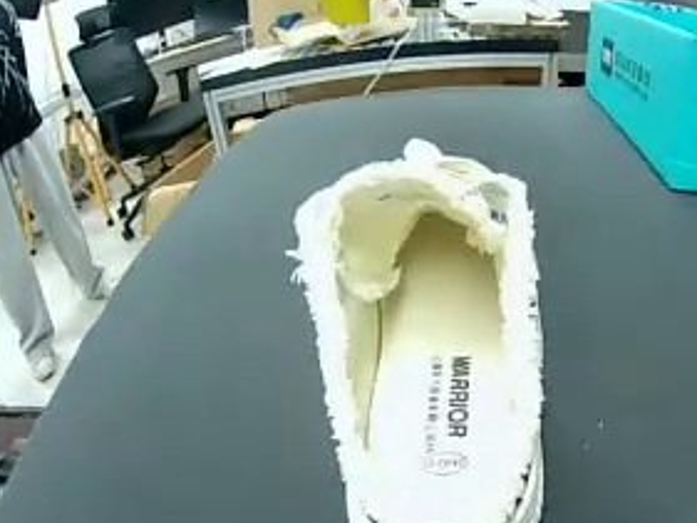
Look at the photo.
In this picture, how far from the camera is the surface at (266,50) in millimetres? The depth is 1491 mm.
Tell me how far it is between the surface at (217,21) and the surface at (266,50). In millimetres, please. Roughly 1649 mm in a straight line.
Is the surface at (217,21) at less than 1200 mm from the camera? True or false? False.
